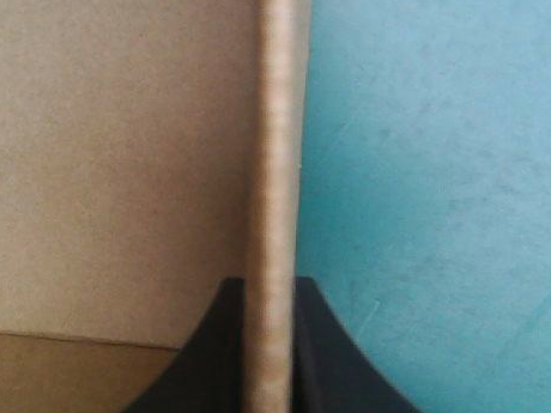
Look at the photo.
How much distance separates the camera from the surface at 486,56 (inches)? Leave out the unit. 6.7
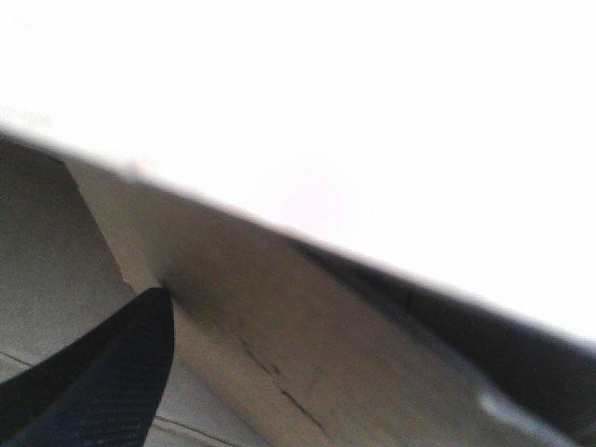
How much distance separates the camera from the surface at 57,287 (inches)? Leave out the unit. 9.0
